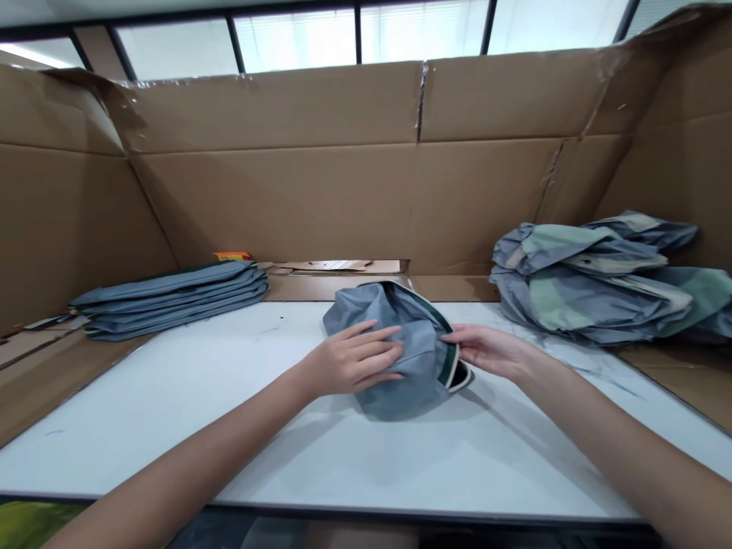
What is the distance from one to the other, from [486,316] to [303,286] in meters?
0.47

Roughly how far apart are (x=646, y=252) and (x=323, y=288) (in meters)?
0.64

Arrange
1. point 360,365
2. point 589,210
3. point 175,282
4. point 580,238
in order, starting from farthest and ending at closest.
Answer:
1. point 589,210
2. point 175,282
3. point 580,238
4. point 360,365

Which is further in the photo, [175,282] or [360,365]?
[175,282]

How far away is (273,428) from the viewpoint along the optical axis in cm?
23.3

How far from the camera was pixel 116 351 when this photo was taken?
0.40 meters

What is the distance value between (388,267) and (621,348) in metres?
0.52

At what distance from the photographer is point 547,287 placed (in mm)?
495

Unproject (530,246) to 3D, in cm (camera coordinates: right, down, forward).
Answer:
(33.0, -7.5, 49.5)

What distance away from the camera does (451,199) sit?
596 millimetres

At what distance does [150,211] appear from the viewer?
24.20 inches

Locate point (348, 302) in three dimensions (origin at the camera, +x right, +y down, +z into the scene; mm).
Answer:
(-31, 63, 408)

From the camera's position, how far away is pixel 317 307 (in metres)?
0.57

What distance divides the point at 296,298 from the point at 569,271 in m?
0.61

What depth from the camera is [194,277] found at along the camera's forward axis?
0.50 metres

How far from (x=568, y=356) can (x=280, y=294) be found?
24.04 inches

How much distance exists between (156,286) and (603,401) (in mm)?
694

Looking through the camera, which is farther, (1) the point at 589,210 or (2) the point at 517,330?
(1) the point at 589,210

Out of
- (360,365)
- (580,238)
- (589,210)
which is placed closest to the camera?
(360,365)

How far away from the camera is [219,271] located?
52.6 cm

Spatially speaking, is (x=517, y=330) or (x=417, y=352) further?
(x=517, y=330)

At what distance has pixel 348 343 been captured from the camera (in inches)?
10.38

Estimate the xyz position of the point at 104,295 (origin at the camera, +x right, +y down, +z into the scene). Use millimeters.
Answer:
(-490, 52, 426)
